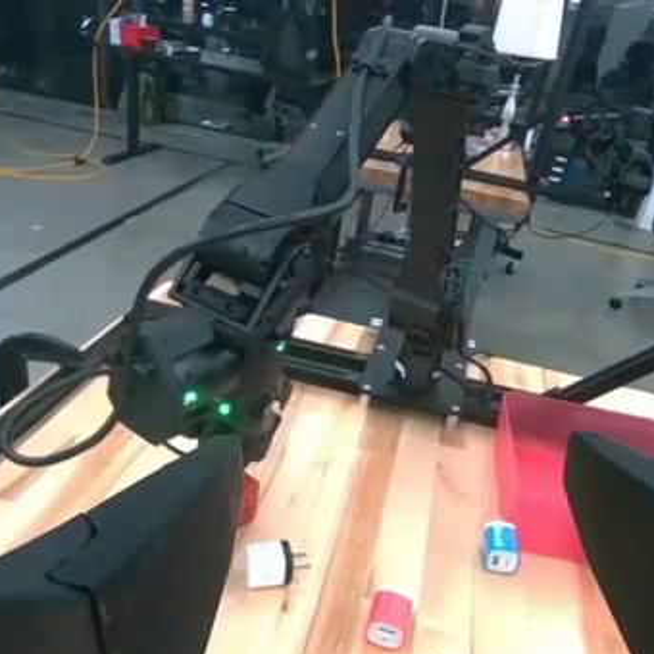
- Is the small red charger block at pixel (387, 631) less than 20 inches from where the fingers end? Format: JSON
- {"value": true}
